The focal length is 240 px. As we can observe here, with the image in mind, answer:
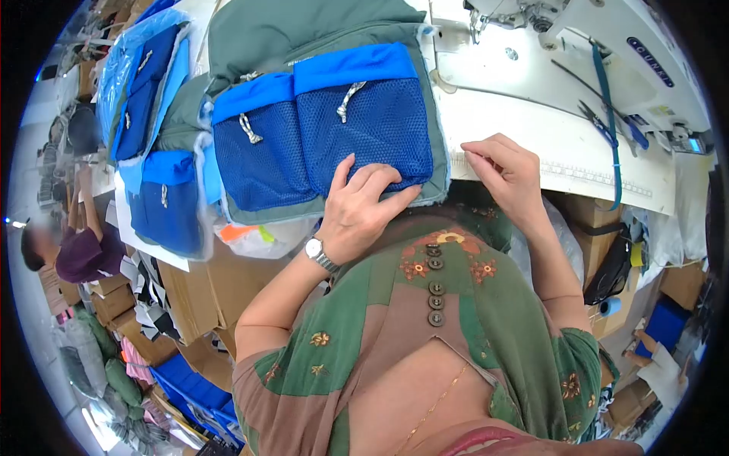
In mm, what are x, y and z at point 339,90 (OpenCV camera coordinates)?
(-32, -156, 243)

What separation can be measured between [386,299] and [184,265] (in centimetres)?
43.1

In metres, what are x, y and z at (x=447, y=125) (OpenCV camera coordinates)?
(0.100, -0.122, 0.261)

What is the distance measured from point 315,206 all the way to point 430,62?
0.253 metres

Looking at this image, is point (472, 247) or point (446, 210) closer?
point (472, 247)

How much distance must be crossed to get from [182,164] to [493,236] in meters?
0.577

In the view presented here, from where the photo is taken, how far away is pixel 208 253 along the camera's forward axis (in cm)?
36.1

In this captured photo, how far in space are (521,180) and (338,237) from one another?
0.678 ft

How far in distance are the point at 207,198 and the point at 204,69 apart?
0.244 meters

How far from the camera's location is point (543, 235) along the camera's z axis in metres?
0.217

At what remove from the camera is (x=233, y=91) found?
0.251m

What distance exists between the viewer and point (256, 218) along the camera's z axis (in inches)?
12.76

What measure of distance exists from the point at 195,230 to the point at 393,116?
0.374m

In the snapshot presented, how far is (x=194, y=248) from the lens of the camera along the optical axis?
1.148ft

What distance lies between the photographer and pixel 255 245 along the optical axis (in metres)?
0.640

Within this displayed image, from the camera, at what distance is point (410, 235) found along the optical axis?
1.131 ft

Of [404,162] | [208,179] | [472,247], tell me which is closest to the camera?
[472,247]

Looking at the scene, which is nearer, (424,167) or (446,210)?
(424,167)

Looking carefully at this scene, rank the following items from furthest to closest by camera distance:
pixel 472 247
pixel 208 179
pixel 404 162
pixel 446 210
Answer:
pixel 446 210, pixel 208 179, pixel 404 162, pixel 472 247

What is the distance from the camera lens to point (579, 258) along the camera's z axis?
458mm

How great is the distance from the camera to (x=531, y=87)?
22.4 cm

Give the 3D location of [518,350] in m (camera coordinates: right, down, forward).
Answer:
(0.131, 0.109, 0.148)
